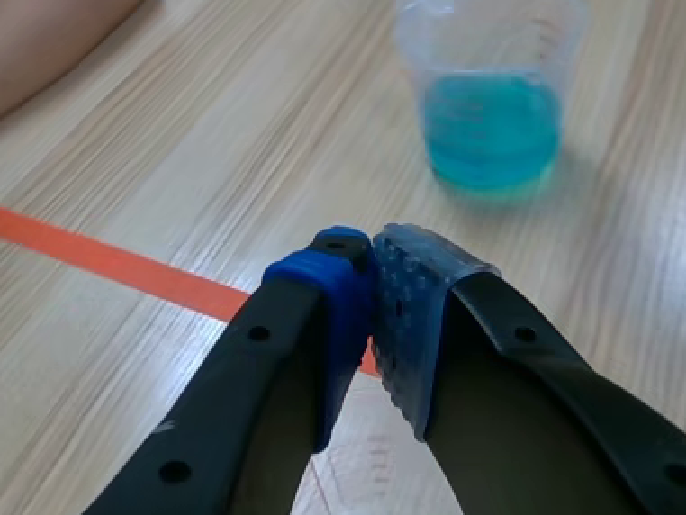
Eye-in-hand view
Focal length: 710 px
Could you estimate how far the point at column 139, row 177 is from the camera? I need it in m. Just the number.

0.437

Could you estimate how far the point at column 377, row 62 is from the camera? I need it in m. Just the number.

0.491

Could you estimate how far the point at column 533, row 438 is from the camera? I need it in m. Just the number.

0.083

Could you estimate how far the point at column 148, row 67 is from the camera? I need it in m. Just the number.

0.512

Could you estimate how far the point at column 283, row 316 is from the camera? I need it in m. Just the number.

0.096

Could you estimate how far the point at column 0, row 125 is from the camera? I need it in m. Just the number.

0.482

